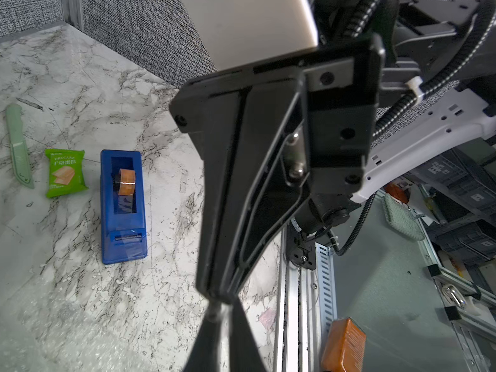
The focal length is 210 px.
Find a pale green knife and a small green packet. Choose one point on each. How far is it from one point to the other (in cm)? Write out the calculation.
Pale green knife: pixel (21, 161), depth ≈ 31.8 cm
Small green packet: pixel (67, 182), depth ≈ 31.9 cm
Difference in the image plane ≈ 7.5 cm
Depth difference = 31.9 − 31.8 = 0.1 cm
Distance = √(difference in the image plane² + depth difference²) = √(7.5² + 0.1²) = 7.5 cm
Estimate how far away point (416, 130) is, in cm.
30.4
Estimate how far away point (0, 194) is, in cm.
29.0
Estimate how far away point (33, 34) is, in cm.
47.3
